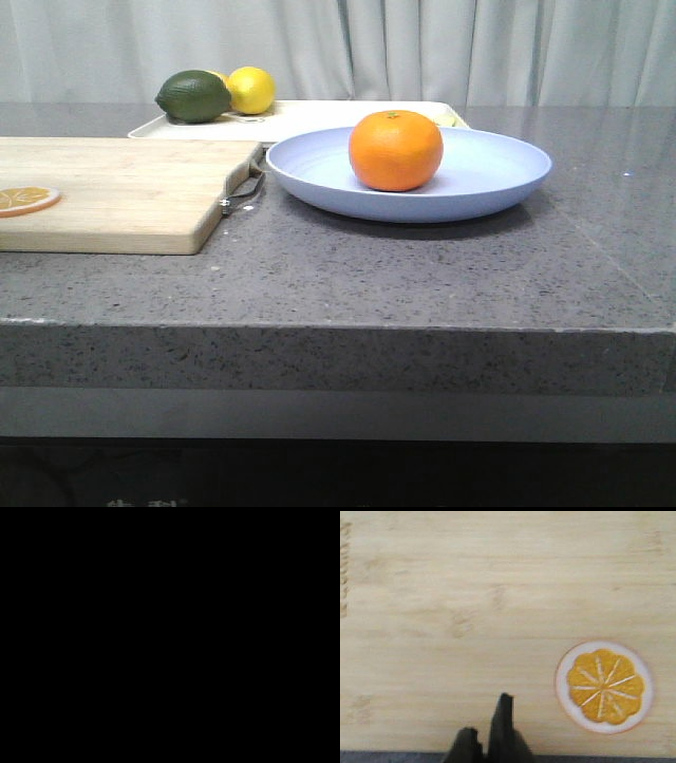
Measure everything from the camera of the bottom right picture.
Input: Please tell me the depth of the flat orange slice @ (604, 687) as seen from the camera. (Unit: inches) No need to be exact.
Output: 11
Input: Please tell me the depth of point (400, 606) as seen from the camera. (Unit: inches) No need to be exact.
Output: 12
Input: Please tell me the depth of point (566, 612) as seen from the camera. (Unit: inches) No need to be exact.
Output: 12
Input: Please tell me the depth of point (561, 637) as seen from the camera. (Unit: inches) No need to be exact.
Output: 12
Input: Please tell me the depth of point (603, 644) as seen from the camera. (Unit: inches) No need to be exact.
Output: 12
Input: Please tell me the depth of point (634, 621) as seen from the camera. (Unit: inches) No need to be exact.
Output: 12
